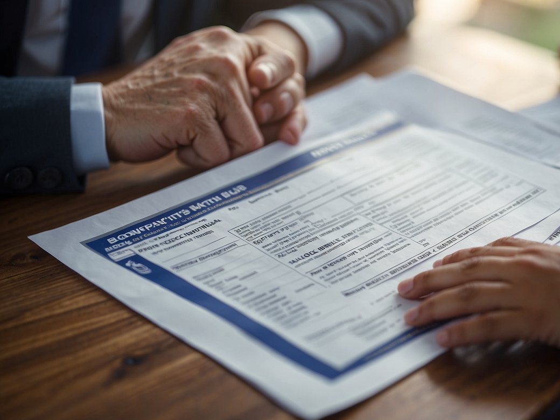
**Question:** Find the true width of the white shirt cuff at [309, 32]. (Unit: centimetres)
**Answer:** The width of the white shirt cuff at [309, 32] is 7.0 centimeters.

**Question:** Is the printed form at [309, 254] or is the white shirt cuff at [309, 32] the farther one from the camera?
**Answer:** Out of the printed form at [309, 254] and the white shirt cuff at [309, 32], the one further from the camera is the white shirt cuff.

